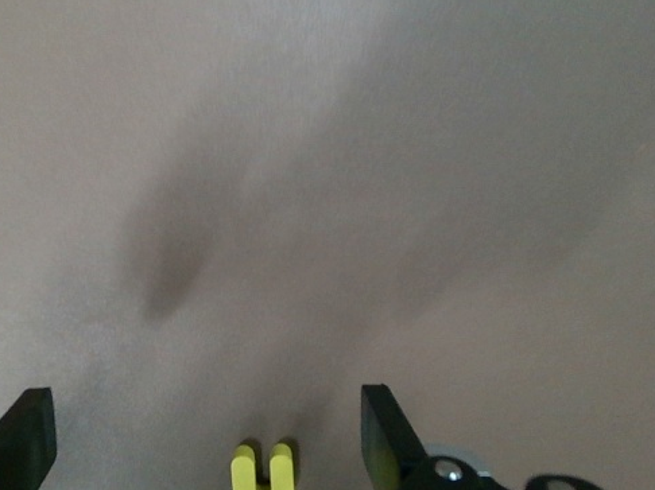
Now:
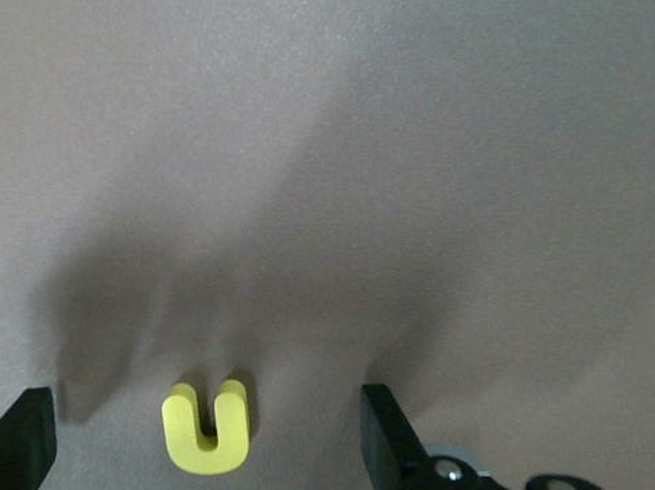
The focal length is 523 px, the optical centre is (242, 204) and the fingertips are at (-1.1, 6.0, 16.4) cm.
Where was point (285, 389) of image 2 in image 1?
[322, 452]
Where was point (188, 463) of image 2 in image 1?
out of view
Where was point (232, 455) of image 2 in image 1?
out of view
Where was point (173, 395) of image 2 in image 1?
[238, 456]
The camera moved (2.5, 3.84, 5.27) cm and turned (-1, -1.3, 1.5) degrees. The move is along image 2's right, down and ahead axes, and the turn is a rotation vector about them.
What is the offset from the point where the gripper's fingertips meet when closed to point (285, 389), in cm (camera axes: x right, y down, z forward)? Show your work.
Match in image 1: (322, 452)
Lens distortion: small
With the camera's turn undone = (322, 452) rotated by (1, 1.3, -1.5) degrees = (340, 440)
Parallax in x = 340 − 285 = 55 px
Pixels from centre = 340 − 242 = 98 px
Depth = (focal length × move right − pixels from centre × move ahead) ÷ parallax = (523 × 2.5 − 98 × 5.27) ÷ 55 = (1307.5 − 516.46) ÷ 55 = 791.04 ÷ 55 = 14.4 cm
Right of the camera = (x − centre x) × depth ÷ focal length = (285 − 242) × 14.4 ÷ 523 = 1.2 cm
Down from the camera = (y − centre y) × depth ÷ focal length = (389 − 204) × 14.4 ÷ 523 = 5.1 cm
From the fingertips = (right, down, depth) − fingertips = (1.2, 5.1, 14.4) − (-1.1, 6.0, 16.4) = (2.3, -0.9, -2.0) cm
Between the fingers? maybe
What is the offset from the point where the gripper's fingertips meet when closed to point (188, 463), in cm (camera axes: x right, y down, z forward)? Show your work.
Match in image 1: out of view, so can't triangulate
Estimated depth ≈ 14.6 cm
Right of the camera = (x − centre x) × depth ÷ focal length = (188 − 242) × 14.6 ÷ 523 = -1.5 cm
Down from the camera = (y − centre y) × depth ÷ focal length = (463 − 204) × 14.6 ÷ 523 = 7.2 cm
From the fingertips = (right, down, depth) − fingertips = (-1.5, 7.2, 14.6) − (-1.1, 6.0, 16.4) = (-0.4, 1.2, -1.8) cm
Between the fingers? maybe
